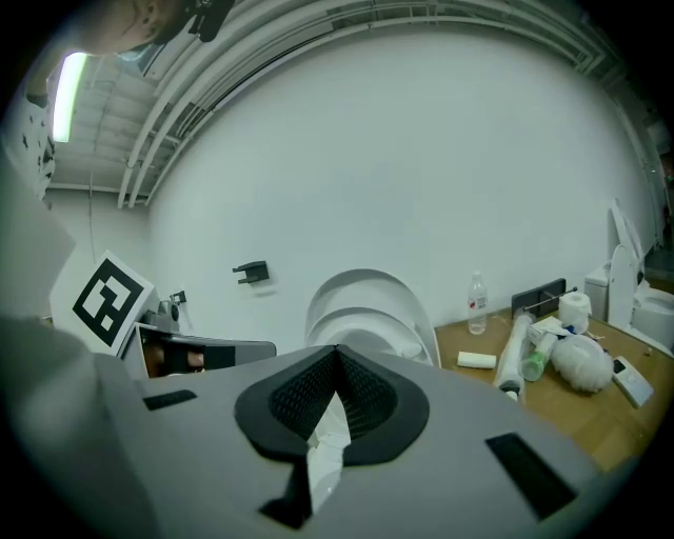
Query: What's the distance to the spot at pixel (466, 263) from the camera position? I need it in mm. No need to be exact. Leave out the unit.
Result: 515
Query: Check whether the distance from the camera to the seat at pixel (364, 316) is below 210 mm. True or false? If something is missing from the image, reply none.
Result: false
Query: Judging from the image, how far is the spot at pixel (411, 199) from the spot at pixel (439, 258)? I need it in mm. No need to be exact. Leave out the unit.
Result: 254
